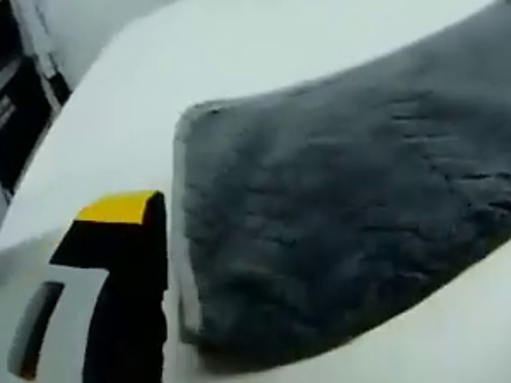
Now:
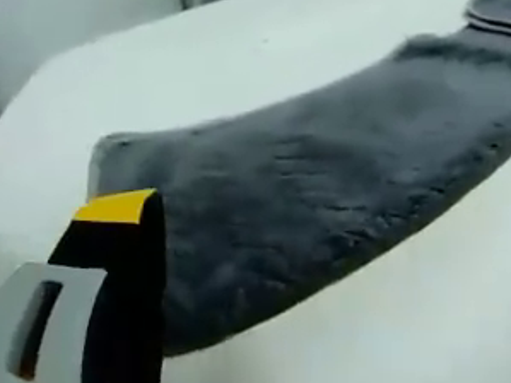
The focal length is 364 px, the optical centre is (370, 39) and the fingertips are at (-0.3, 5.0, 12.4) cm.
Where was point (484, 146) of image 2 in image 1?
out of view
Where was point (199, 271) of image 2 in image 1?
[314, 262]
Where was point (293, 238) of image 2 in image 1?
[431, 217]
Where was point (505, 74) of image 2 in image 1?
out of view
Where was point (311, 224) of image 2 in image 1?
[449, 198]
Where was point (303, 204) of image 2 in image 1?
[435, 173]
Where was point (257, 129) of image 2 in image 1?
[367, 85]
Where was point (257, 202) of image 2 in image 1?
[376, 173]
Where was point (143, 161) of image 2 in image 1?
[238, 131]
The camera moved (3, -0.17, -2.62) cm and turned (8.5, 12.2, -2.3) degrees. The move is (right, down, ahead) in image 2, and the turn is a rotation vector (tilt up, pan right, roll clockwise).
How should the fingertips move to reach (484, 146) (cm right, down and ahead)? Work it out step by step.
Same point in image 1: out of view, so can't triangulate
Depth by eye ~ 21.2 cm
Right of the camera ~ 7.1 cm
Down from the camera ~ 6.7 cm
From the fingertips = (right, down, depth) - fingertips = (7.1, 6.7, 21.2) - (-0.3, 5.0, 12.4) = (7.4, 1.7, 8.8) cm
Between the fingers? no
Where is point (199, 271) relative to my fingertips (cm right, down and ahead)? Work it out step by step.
Same point in image 1: (314, 262)
Lens distortion: too large to triangulate
Depth by eye ~ 13.3 cm
Right of the camera ~ -8.1 cm
Down from the camera ~ 11.0 cm
From the fingertips = (right, down, depth) - fingertips = (-8.1, 11.0, 13.3) - (-0.3, 5.0, 12.4) = (-7.8, 6.0, 0.9) cm
Between the fingers? no
